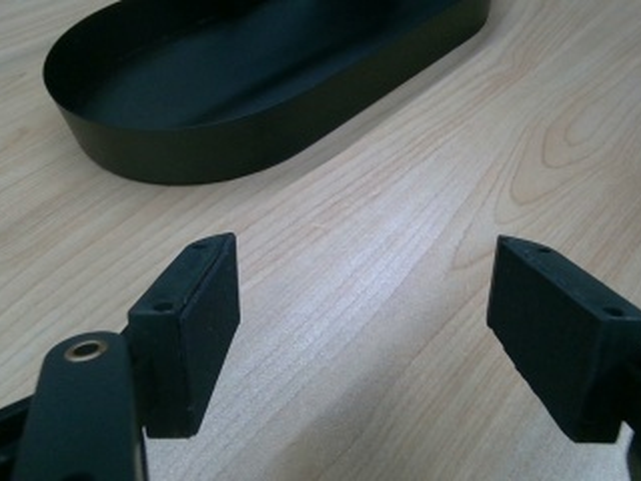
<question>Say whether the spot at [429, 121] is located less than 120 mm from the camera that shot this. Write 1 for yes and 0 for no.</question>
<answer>0</answer>
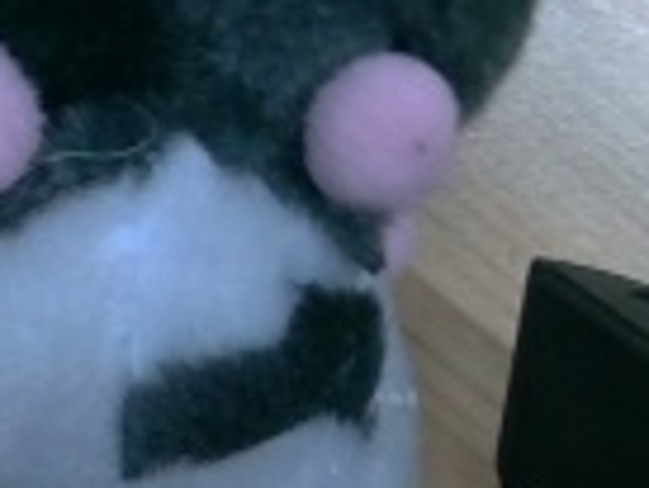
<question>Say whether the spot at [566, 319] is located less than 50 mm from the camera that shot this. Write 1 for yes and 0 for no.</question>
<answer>0</answer>
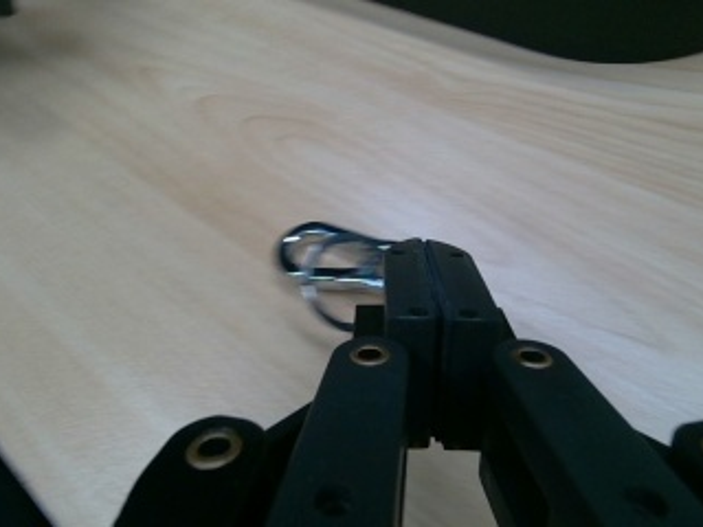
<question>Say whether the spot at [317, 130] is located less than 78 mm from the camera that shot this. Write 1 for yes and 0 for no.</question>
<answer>0</answer>
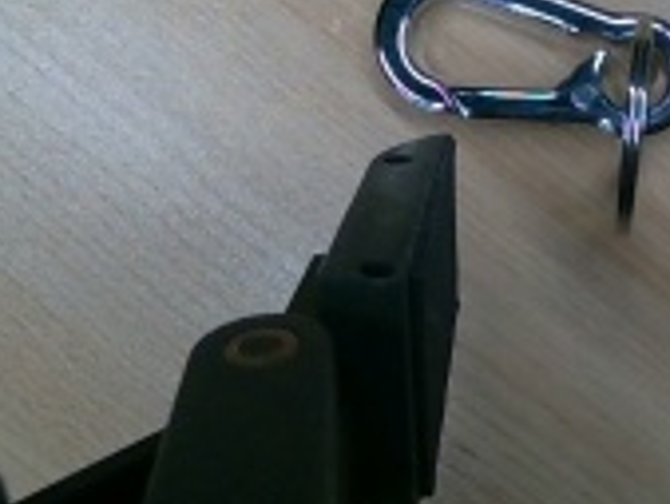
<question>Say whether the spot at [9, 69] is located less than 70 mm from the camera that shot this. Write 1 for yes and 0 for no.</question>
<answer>0</answer>
